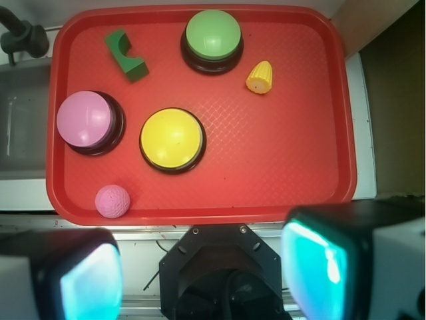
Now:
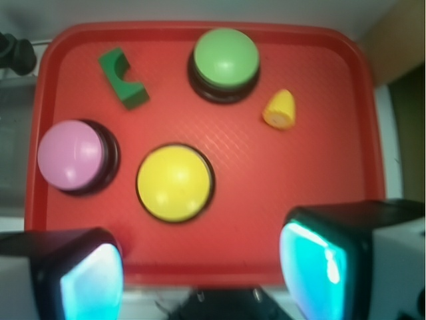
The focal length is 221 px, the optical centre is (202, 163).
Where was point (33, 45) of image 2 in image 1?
[46, 31]
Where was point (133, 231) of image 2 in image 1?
[138, 183]
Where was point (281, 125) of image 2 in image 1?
[261, 90]
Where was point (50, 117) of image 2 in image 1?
[64, 91]
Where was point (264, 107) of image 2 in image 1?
[247, 76]
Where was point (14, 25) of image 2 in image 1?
[29, 13]
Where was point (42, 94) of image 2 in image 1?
[57, 71]
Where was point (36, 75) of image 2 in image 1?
[49, 56]
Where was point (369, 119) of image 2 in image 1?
[339, 84]
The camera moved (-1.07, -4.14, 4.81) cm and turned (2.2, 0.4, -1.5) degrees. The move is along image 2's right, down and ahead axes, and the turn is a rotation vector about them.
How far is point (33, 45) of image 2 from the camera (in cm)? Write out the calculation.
Same point in image 1: (46, 31)
Lens distortion: too large to triangulate
Estimated depth ≈ 28.3 cm
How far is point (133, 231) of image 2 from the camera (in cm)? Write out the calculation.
Same point in image 1: (138, 183)
Lens distortion: small
Corrected for the turn = (138, 183) rotated by (-2.2, -0.4, 1.5) degrees = (135, 190)
Shift in y = 190 - 231 = -41 px
Pixels from centre = 190 - 163 = 27 px
Depth = (focal length * move down - pixels from centre * move ahead) / shift = (221 * (-4.14) - 27 * 4.81) / (-41) = (-914.94 - 129.87) / (-41) = -1044.81 / (-41) = 25.5 cm
